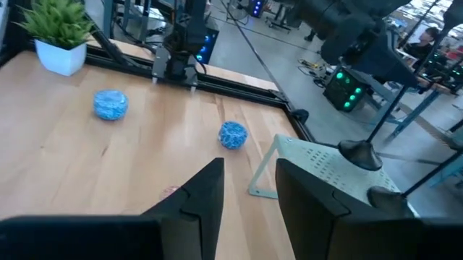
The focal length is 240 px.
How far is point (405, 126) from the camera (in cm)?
347.8
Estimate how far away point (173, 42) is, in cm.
60.4
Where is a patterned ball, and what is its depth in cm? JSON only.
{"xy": [110, 100], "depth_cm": 45.6}
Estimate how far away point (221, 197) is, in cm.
9.3
